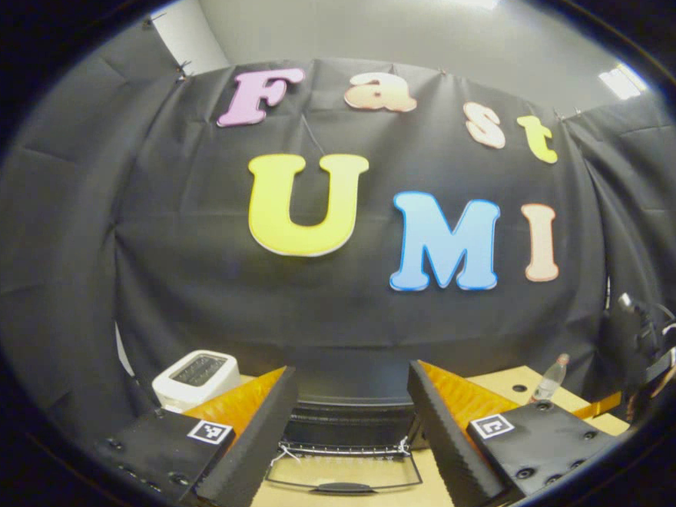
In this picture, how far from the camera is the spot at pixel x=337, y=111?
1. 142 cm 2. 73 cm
2
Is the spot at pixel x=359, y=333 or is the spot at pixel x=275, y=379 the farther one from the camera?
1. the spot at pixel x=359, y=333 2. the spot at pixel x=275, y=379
1
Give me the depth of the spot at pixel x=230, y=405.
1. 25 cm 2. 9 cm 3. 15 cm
2
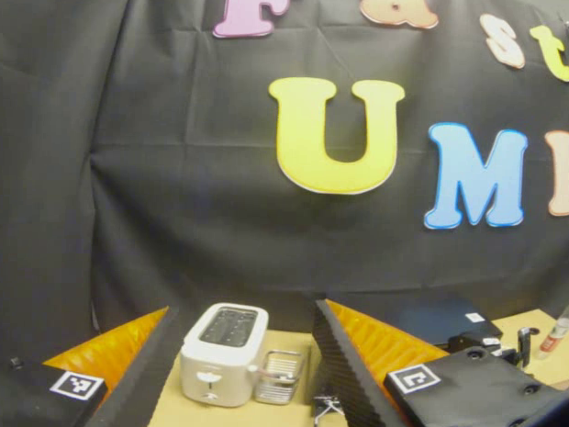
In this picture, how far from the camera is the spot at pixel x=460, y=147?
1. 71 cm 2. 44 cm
1
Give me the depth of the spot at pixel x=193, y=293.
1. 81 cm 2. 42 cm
1
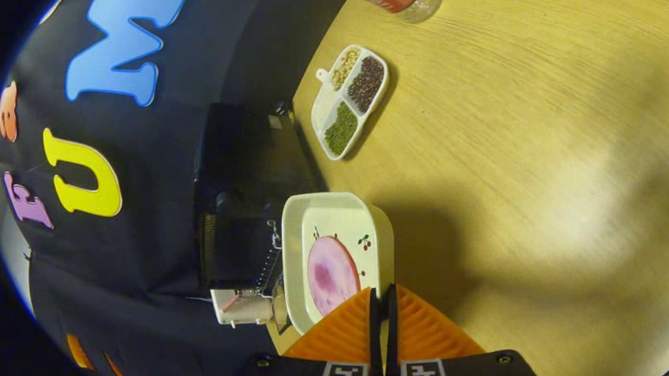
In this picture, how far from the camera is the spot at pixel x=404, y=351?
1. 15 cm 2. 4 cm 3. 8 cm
3
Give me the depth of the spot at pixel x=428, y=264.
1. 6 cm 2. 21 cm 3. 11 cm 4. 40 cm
2
